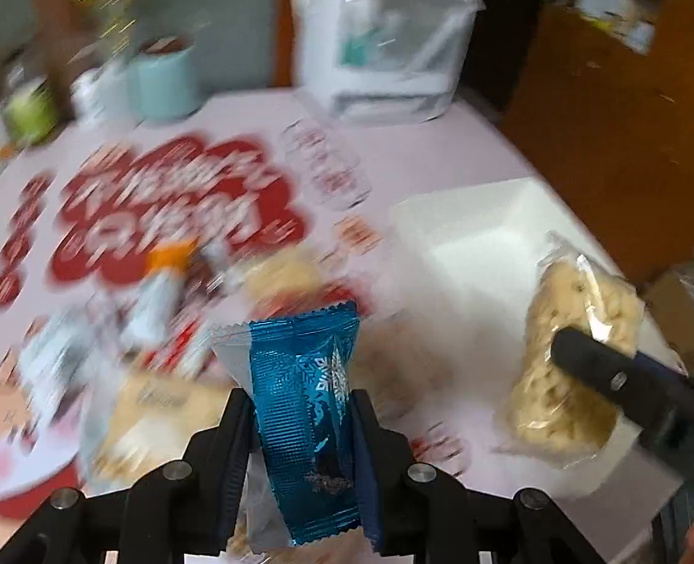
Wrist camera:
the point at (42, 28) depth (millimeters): 385
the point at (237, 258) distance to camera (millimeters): 368
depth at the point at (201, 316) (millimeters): 342
